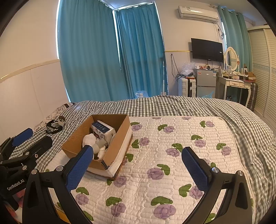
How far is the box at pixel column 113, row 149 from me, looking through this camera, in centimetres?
27.3cm

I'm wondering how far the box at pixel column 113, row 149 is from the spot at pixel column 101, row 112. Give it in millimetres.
447mm

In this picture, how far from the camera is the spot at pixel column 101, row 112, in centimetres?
67.1cm

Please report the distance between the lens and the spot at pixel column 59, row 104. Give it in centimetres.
75.7cm

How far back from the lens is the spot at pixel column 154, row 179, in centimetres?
25.3cm

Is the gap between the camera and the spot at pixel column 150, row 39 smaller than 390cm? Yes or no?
Yes

